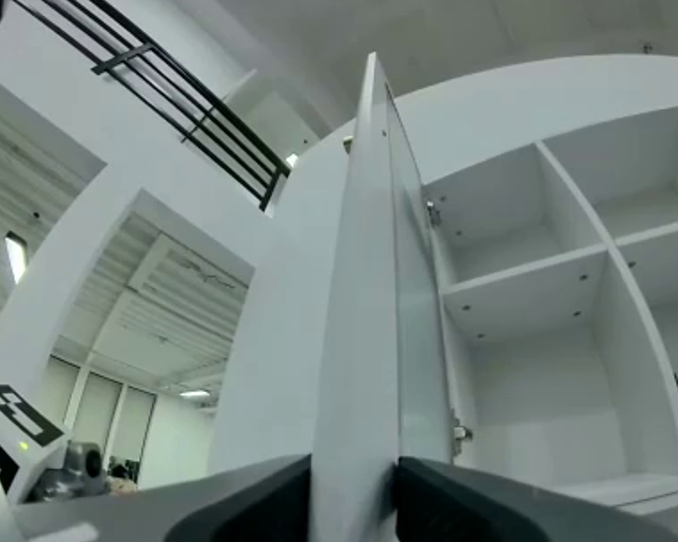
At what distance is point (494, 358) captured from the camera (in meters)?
0.52

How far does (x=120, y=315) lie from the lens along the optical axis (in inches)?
103.89

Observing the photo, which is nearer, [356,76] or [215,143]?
[215,143]

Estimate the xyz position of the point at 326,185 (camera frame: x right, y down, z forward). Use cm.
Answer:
(-8.0, -53.4, 169.4)

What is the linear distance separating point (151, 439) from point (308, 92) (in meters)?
7.28

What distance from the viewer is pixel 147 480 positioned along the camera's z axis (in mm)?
4250

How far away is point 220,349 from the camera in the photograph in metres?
3.16

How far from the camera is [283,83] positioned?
309.2 centimetres

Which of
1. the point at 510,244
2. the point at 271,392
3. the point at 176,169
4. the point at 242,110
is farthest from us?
the point at 242,110

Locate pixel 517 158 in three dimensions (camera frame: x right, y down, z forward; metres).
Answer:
(0.391, -0.270, 0.533)

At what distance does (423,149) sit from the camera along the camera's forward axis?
1.24 metres

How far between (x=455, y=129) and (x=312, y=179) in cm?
103.6

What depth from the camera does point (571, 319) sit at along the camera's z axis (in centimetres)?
42.7

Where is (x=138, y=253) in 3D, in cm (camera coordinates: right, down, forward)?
(-150.5, -18.8, 184.1)

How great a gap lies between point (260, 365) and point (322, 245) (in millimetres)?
616

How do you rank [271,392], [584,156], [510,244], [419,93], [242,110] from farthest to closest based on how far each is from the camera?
1. [242,110]
2. [419,93]
3. [271,392]
4. [510,244]
5. [584,156]

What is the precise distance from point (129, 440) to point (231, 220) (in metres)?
6.33

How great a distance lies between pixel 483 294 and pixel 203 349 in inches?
141.50

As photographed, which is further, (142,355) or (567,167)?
(142,355)

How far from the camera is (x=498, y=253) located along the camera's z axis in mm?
663

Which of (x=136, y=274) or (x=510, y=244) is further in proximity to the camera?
(x=136, y=274)

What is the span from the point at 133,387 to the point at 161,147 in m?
6.12

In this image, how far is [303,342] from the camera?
991 mm
